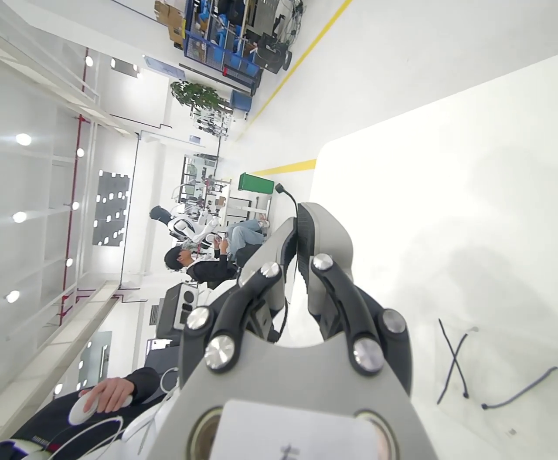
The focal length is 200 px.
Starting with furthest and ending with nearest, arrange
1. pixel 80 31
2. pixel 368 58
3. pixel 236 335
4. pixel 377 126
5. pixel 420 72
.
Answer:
pixel 80 31
pixel 368 58
pixel 420 72
pixel 377 126
pixel 236 335

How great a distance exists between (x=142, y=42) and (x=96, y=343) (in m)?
6.80

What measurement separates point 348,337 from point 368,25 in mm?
2144

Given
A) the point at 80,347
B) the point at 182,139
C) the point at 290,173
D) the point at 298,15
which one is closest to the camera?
the point at 290,173

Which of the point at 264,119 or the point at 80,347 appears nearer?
the point at 264,119

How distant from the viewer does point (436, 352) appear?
0.25 meters

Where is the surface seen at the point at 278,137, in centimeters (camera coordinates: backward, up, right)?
(-290.0, 115.9, -26.2)

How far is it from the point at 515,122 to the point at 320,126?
182.0 cm

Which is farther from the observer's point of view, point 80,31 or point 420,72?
point 80,31

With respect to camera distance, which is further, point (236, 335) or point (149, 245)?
point (149, 245)

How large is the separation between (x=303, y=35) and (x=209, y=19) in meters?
2.17

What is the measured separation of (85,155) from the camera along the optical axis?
5.25 m

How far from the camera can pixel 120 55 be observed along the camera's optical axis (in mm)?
3932

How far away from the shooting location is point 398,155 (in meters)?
0.35

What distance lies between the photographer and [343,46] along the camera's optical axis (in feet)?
5.74

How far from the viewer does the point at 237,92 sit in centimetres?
460.2

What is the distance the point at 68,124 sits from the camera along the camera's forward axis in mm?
4938

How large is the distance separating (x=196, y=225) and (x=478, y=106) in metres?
2.99

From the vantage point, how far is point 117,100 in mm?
5401

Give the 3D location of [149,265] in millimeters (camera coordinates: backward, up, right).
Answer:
(-5686, -1471, -4295)

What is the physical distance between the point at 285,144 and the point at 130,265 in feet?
19.45

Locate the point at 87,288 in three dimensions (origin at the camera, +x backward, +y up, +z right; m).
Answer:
(-5.250, -1.967, -5.618)

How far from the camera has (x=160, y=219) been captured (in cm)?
253.5
